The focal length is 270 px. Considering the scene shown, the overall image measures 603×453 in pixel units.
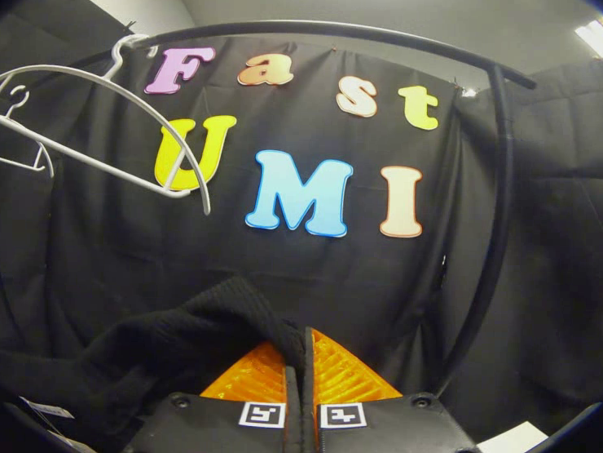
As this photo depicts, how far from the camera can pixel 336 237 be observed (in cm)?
91.2

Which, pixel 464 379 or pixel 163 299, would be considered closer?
pixel 464 379

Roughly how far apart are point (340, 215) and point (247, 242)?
1.123ft

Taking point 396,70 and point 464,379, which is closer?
point 464,379

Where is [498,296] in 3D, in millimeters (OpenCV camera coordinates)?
(610, 253, 616)

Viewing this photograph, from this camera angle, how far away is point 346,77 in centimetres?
95.8

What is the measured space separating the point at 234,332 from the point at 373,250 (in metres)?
0.847

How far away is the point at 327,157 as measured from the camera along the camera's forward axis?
3.049 feet

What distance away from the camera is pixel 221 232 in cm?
86.2

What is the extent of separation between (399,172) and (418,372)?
864 mm

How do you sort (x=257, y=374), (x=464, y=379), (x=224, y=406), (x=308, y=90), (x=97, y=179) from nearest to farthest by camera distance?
1. (x=224, y=406)
2. (x=257, y=374)
3. (x=464, y=379)
4. (x=97, y=179)
5. (x=308, y=90)

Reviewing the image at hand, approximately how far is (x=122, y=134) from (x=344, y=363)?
1.208 m

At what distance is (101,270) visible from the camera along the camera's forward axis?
79.1cm

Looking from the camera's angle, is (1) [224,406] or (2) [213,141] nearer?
(1) [224,406]

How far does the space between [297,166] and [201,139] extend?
39.4cm

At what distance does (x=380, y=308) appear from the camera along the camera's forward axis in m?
0.942

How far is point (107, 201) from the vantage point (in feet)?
2.561

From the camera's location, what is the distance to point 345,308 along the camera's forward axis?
36.21 inches

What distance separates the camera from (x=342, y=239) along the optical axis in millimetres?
913

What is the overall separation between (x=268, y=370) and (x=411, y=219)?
3.140 ft

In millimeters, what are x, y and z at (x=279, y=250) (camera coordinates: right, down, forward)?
(-74, 95, 887)

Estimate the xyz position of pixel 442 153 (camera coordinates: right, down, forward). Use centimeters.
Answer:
(62.4, -35.8, 98.9)

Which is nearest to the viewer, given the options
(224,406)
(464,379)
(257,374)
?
(224,406)
